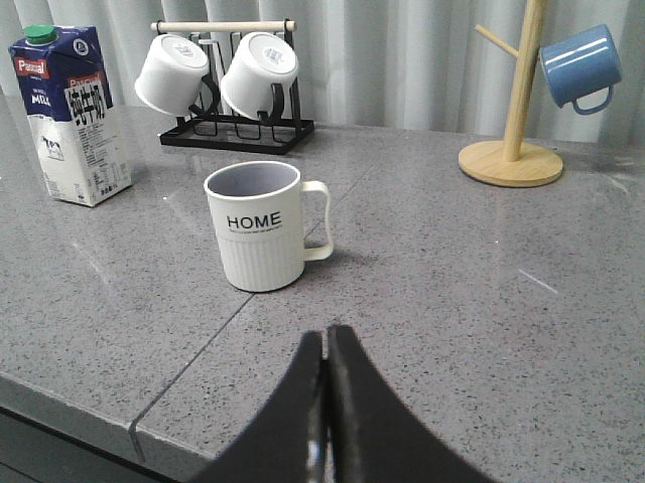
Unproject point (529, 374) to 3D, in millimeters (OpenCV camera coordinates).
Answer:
(147, 101, 349)

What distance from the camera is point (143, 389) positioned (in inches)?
14.01

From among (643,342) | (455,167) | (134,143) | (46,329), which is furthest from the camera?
(134,143)

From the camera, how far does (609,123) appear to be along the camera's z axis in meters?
0.72

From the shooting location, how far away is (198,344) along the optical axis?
15.49 inches

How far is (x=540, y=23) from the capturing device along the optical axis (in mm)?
559

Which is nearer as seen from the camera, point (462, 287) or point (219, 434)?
point (219, 434)

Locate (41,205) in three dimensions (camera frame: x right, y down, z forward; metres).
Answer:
(-0.348, -0.030, 0.627)

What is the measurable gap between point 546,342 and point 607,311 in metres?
0.07

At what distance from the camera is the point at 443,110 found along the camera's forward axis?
0.82m

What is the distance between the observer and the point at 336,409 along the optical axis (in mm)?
91

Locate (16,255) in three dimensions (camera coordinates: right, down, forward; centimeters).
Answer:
(-31.9, 2.7, 52.8)

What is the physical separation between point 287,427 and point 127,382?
0.33 meters

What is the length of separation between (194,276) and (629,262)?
15.96 inches

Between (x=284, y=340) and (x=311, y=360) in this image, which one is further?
(x=284, y=340)

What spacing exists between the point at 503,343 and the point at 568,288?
99mm

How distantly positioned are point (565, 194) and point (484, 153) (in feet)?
0.42

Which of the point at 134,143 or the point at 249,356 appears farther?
the point at 134,143

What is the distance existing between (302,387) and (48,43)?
22.66 inches

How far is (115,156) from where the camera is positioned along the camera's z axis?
24.75 inches

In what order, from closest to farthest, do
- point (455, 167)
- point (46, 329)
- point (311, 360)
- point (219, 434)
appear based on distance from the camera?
point (311, 360)
point (219, 434)
point (46, 329)
point (455, 167)

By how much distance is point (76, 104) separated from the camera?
0.56m

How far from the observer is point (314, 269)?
0.48 metres
